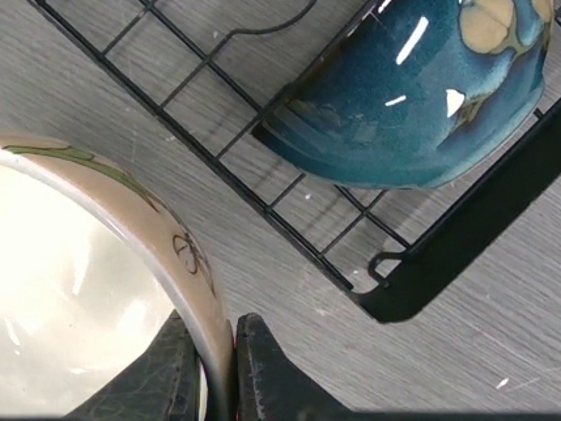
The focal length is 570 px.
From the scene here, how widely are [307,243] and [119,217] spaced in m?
0.209

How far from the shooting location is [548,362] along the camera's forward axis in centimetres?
33.2

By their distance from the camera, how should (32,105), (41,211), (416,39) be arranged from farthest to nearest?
1. (32,105)
2. (416,39)
3. (41,211)

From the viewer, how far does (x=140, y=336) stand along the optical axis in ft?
0.527

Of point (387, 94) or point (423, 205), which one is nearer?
point (387, 94)

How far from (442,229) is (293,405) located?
0.216 m

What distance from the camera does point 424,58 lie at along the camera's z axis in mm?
173

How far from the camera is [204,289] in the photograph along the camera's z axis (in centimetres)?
11.0

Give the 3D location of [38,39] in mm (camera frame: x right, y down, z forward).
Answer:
(-121, -85, 279)

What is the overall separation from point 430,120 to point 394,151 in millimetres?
15

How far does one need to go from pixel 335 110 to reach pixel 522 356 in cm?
22.2

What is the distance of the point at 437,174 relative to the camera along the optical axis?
8.18 inches

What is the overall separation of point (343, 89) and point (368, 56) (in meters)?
0.012

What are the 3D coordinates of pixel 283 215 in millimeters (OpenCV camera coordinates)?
(1, 3, 303)

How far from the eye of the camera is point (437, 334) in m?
0.322

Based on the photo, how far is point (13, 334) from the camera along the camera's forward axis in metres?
0.164

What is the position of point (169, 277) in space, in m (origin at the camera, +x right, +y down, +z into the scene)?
(-0.020, 0.012, 0.101)

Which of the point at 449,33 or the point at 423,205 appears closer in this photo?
the point at 449,33

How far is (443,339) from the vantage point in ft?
1.059

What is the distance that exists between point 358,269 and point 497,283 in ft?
0.258

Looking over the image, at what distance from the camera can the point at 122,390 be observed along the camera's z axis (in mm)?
88

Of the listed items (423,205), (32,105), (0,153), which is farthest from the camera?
(423,205)
